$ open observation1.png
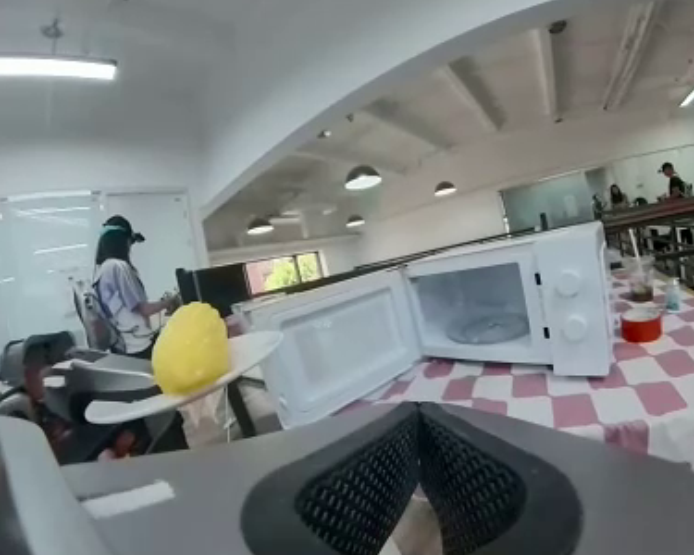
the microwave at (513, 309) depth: 2.3 ft
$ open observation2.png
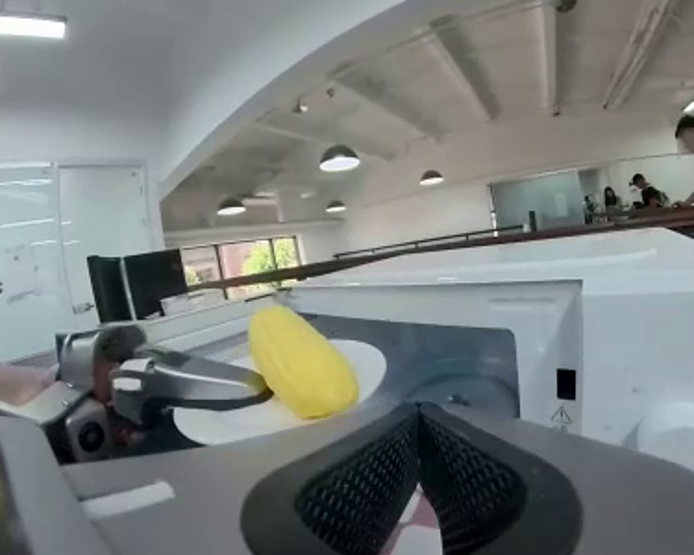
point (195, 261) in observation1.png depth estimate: 10.7 ft
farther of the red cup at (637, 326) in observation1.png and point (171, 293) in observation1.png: Point (171, 293) in observation1.png
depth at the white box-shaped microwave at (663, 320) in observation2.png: 0.2 ft
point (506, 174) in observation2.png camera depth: 14.4 ft
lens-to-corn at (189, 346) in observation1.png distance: 0.5 ft
